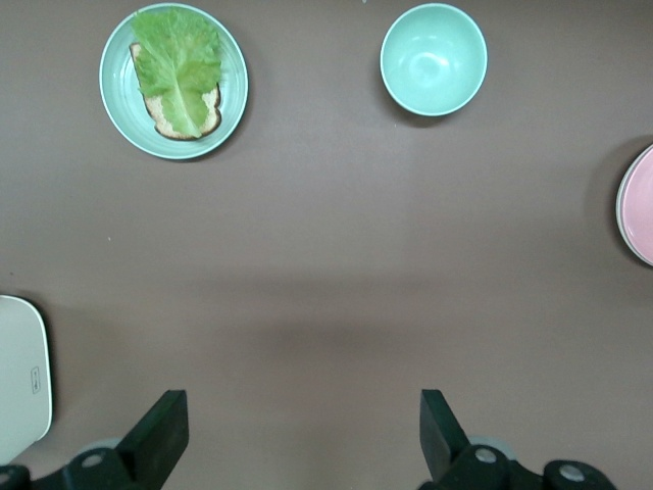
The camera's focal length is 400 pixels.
Input: Quick one: depth of the point at <270, 58> in inches? Reply in plain English.
Output: The estimated depth of the point at <270, 58> from the camera is 21.5 inches.
Input: What distance separates the point at <561, 212> from the camera in inches? Reply in plain English.
Output: Along the camera's viewing axis, the point at <561, 212> is 22.4 inches out.
Input: Give me the depth of the point at <259, 350>. Give it in inches. Reply in plain English.
Output: The z-distance from the camera to the point at <259, 350> is 23.6 inches.
Input: How far apart, point to point, are the point at <170, 32> and the point at <561, 212> in inches? Reply in plain English.
Output: The distance from the point at <170, 32> to the point at <561, 212> is 23.4 inches.
Input: Depth reading at the point at <340, 54> in inches? Reply in plain English.
Output: The camera sees the point at <340, 54> at a depth of 21.5 inches.
